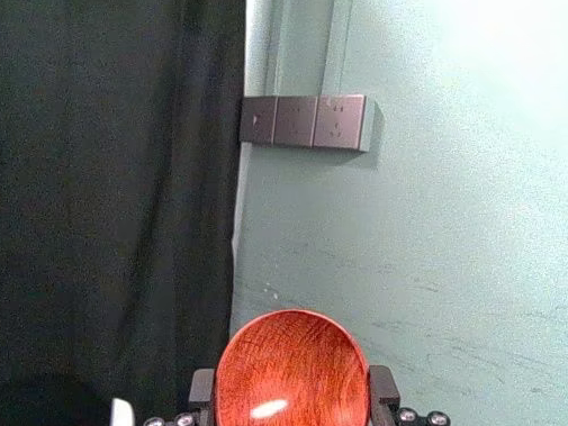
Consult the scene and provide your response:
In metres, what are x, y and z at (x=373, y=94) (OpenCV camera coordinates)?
(0.147, -0.194, 0.738)

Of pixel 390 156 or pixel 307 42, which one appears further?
pixel 307 42

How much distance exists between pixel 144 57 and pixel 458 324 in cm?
68.1

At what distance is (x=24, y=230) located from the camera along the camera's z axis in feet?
2.314

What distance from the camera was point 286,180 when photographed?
849mm

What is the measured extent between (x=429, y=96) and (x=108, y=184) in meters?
0.557

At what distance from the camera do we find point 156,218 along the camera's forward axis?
843 mm

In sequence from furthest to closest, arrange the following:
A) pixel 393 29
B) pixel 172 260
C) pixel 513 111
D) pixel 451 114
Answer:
pixel 172 260, pixel 393 29, pixel 451 114, pixel 513 111

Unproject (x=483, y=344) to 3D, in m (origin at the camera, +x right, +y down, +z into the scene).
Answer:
(0.285, 0.189, 0.643)

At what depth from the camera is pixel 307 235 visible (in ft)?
2.699

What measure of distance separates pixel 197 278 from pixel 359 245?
0.339 meters

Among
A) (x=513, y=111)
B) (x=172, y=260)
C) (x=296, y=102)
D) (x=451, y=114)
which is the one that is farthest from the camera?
(x=172, y=260)

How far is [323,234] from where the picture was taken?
2.632 ft

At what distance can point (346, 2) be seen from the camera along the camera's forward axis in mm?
762

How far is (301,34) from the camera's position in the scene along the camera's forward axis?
82.1 cm

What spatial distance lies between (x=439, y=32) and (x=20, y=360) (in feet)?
2.864

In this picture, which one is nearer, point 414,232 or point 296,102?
point 414,232

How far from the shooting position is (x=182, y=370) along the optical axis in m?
0.906

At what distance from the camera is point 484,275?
642 mm

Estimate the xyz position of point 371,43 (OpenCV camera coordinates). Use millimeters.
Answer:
(143, -279, 738)

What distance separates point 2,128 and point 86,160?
0.134 meters

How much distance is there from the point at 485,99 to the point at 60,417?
872mm

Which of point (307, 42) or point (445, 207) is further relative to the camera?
point (307, 42)
